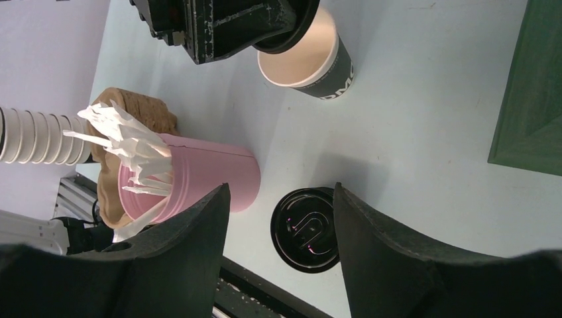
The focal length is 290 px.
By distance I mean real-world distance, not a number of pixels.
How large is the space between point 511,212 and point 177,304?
324 mm

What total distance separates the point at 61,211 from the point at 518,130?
930 millimetres

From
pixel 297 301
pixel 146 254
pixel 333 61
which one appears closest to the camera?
pixel 146 254

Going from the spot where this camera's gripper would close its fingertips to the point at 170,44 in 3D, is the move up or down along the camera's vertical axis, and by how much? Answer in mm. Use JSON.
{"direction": "up", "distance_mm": 84}

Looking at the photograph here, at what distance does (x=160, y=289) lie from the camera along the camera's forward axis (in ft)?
0.211

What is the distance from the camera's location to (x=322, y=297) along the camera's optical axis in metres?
0.368

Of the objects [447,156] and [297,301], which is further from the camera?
[297,301]

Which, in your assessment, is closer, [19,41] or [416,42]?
[416,42]

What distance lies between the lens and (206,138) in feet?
1.620

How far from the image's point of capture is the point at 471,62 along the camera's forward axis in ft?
0.998

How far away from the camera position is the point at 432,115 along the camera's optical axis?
1.049 ft

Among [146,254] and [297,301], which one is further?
[297,301]

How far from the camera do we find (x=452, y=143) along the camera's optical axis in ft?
1.010

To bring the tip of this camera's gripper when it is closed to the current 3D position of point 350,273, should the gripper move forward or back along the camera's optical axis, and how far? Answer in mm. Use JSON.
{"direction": "back", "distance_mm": 39}

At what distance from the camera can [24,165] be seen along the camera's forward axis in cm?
68.0

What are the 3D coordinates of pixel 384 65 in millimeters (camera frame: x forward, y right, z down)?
(351, 125, -116)

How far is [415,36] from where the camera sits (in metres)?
0.335

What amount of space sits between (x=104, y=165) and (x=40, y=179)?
1.441 ft

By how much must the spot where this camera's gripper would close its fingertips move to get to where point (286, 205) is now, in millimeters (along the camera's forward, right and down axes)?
(162, 5, 34)

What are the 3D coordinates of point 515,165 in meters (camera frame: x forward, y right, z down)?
(0.264, 0.216, 0.006)

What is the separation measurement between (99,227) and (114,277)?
631 millimetres

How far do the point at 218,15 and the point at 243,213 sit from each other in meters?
0.327

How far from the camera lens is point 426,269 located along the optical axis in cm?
5.3

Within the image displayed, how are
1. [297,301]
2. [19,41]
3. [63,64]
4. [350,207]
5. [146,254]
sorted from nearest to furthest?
[146,254] < [350,207] < [297,301] < [19,41] < [63,64]

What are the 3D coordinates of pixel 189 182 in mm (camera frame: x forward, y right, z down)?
(314, -103, 26)

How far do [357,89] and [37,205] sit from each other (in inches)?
32.82

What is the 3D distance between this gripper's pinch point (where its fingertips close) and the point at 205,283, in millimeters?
62
